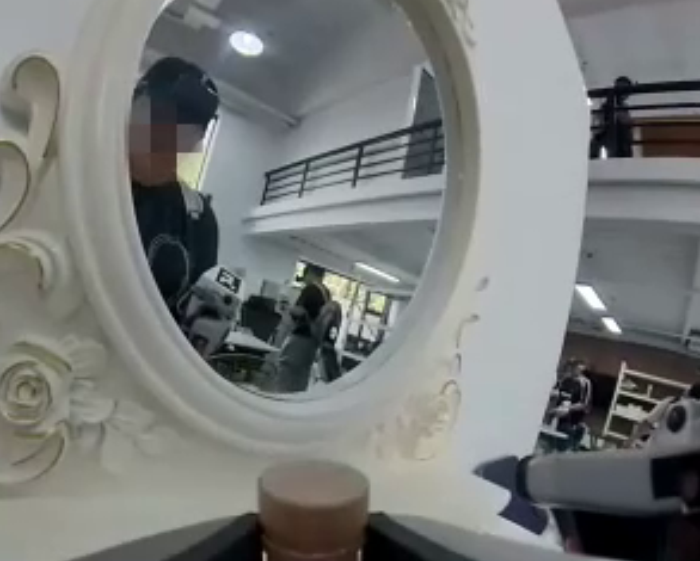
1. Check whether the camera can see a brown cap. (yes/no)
yes
